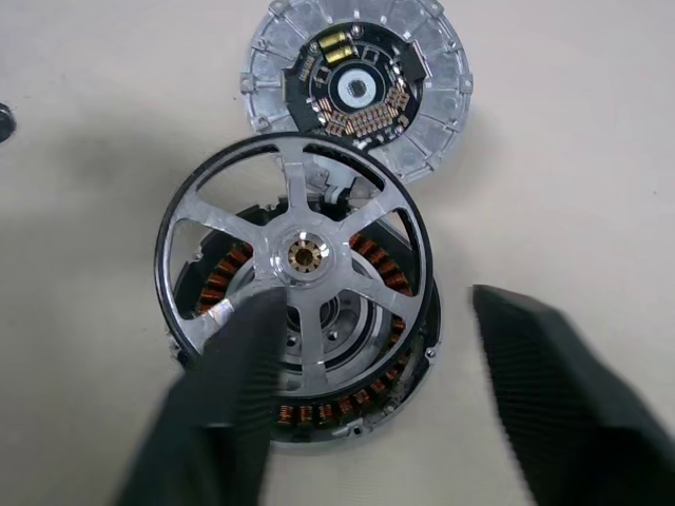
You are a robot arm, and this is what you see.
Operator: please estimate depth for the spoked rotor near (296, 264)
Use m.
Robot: 0.117
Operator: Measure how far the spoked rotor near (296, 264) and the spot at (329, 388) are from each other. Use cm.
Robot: 3.8
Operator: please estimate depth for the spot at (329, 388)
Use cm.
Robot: 12.2
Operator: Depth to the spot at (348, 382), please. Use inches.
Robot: 4.9
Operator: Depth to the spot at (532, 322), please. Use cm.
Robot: 7.7
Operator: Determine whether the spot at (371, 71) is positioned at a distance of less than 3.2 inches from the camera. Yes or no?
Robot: No
